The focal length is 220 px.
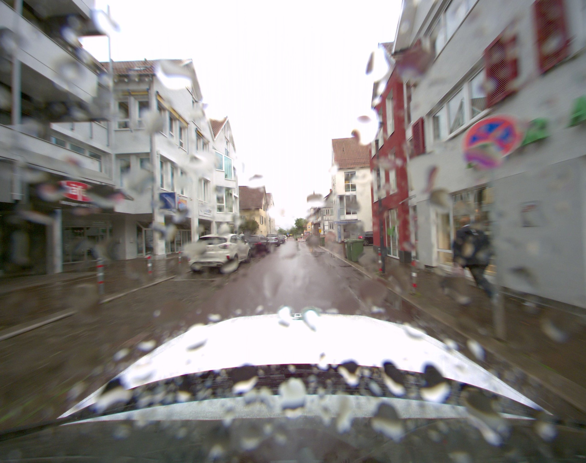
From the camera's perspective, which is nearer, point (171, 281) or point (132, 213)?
point (171, 281)

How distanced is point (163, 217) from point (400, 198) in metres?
13.7

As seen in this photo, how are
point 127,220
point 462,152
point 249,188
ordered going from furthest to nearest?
point 249,188, point 127,220, point 462,152

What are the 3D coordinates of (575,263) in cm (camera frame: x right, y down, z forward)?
(414, 49, 326)

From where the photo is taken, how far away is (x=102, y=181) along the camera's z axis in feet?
27.0

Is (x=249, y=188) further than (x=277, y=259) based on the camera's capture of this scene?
Yes

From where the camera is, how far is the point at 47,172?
702cm

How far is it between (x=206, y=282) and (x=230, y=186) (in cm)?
1674

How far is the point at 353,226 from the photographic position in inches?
1166

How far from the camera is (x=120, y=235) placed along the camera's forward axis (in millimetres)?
14155

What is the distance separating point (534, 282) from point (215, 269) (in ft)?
28.1

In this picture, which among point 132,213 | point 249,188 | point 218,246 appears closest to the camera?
point 218,246

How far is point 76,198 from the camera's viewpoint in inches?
285

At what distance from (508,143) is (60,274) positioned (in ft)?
45.0

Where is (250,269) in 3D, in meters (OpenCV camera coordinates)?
(-1.83, 1.53, 8.58)

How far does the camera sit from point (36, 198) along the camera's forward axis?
20.1 ft

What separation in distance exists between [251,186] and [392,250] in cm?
3647

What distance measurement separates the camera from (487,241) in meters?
4.38

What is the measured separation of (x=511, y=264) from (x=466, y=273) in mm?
882

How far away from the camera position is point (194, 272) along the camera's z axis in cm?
838

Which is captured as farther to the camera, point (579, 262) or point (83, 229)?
point (83, 229)

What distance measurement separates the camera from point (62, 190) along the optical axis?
6.80 metres

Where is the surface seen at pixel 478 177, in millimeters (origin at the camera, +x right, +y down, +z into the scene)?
(4184, -1197, 5053)
